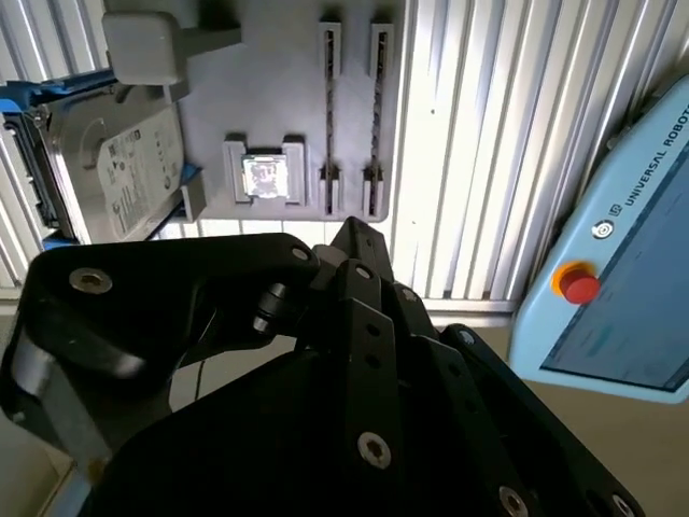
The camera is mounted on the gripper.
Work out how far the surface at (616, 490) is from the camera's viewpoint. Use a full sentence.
Measured from the camera, the surface at (616, 490) is 7.9 centimetres away.
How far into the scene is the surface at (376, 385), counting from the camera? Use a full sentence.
Looking through the camera, the surface at (376, 385) is about 7.6 centimetres away.
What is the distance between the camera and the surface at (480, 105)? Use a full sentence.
The image puts the surface at (480, 105) at a depth of 33.3 centimetres.
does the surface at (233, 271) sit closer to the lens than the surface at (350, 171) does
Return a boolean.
true
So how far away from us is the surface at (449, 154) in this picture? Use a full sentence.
Measured from the camera, the surface at (449, 154) is 35.4 centimetres away.
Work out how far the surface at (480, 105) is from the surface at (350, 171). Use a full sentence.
The distance separating the surface at (480, 105) and the surface at (350, 171) is roughly 11.5 centimetres.
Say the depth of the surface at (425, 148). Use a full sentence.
The distance between the lens and the surface at (425, 148) is 35.2 centimetres.
